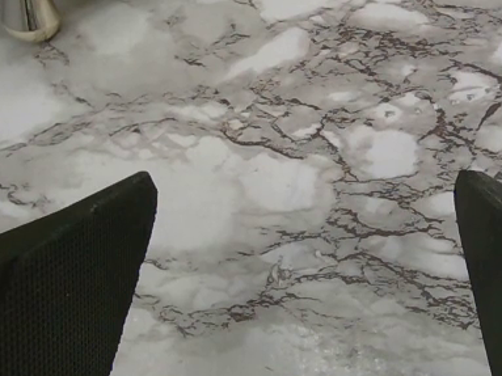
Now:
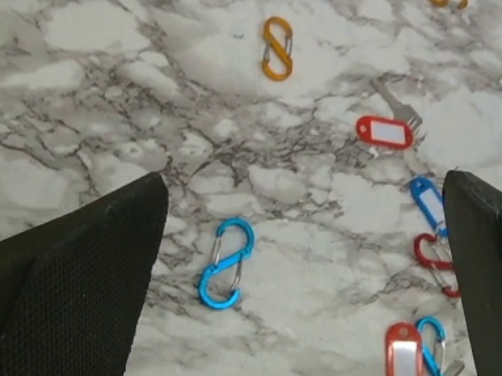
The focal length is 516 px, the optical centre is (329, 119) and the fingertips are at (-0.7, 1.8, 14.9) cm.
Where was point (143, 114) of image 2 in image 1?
[391, 65]
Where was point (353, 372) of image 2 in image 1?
out of view
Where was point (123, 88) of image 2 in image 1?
[359, 41]
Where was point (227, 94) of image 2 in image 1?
[499, 8]
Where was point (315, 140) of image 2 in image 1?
out of view
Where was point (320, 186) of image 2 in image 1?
out of view
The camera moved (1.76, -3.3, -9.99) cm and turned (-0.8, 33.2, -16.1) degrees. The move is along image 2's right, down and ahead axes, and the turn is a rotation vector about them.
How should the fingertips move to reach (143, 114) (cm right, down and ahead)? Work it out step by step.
Match in image 1: (391, 65)
Lens distortion: small
Corrected for the turn = (391, 65) rotated by (0.8, -33.2, 16.1) degrees = (94, 28)
Shift in y = 28 - 114 = -86 px
Pixels from centre = 28 - 119 = -91 px
Depth = (focal length * move down - pixels from centre * move ahead) / shift = (516 * (-3.3) - (-91) * (-9.99)) / (-86) = (-1702.8 - 909.09) / (-86) = -2611.89 / (-86) = 30.4 cm
Right of the camera = (x - centre x) * depth / focal length = (143 - 329) * 30.4 / 516 = -11.0 cm
Down from the camera = (y - centre y) * depth / focal length = (114 - 119) * 30.4 / 516 = -0.3 cm
Offset = (right, down, depth) - fingertips = (-11.0, -0.3, 30.4) - (-0.7, 1.8, 14.9) = (-10.3, -2.1, 15.5) cm
Between the fingers? no
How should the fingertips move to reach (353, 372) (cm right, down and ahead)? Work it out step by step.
Match in image 1: out of view, so can't triangulate
Depth by eye ≈ 29.8 cm
Right of the camera ≈ 1.4 cm
Down from the camera ≈ 14.8 cm
Offset = (right, down, depth) - fingertips = (1.4, 14.8, 29.8) - (-0.7, 1.8, 14.9) = (2.1, 13.0, 14.9) cm
Between the fingers? no
